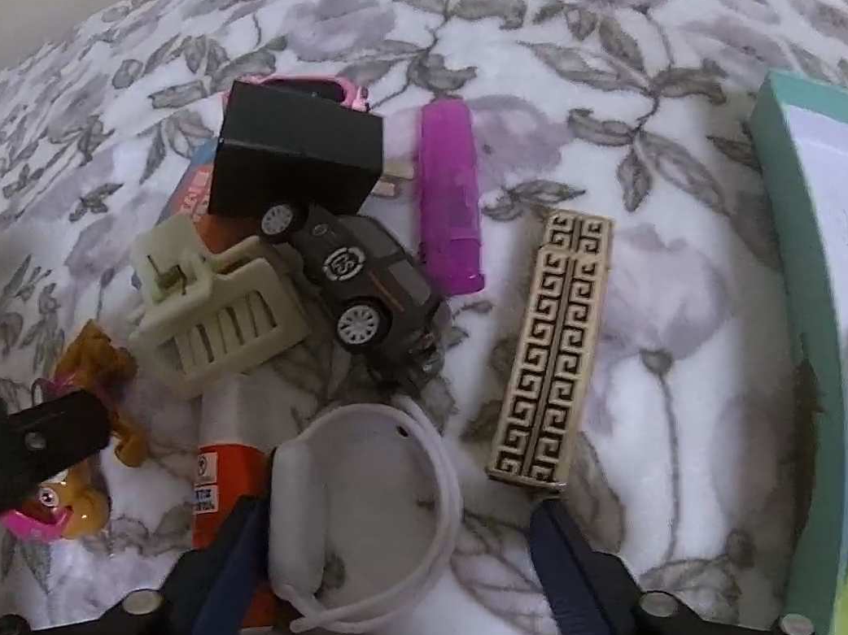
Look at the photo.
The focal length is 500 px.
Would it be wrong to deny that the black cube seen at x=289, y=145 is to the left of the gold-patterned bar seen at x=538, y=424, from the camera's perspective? yes
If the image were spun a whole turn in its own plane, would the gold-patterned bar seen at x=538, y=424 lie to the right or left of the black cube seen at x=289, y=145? right
